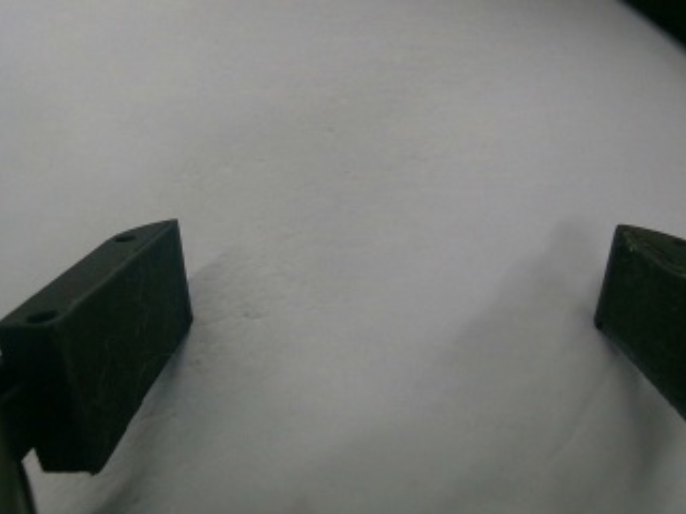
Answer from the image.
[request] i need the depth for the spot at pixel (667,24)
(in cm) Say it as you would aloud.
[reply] fourteen centimetres
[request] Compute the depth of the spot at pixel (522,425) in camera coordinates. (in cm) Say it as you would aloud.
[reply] nine centimetres
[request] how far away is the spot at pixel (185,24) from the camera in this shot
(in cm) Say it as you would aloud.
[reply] fourteen centimetres
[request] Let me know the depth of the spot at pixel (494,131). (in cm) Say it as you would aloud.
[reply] twelve centimetres
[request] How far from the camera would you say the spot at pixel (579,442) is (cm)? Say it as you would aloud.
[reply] nine centimetres
